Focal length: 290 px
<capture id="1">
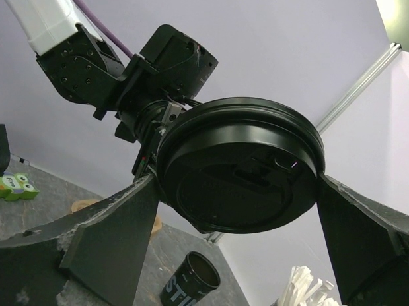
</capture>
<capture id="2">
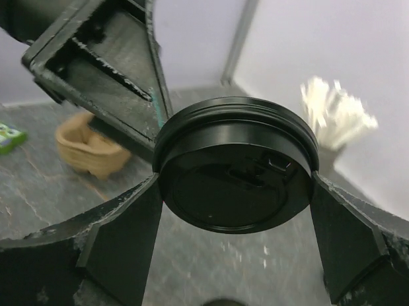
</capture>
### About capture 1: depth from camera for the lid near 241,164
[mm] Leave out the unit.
132

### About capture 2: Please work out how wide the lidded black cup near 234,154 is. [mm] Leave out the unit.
82

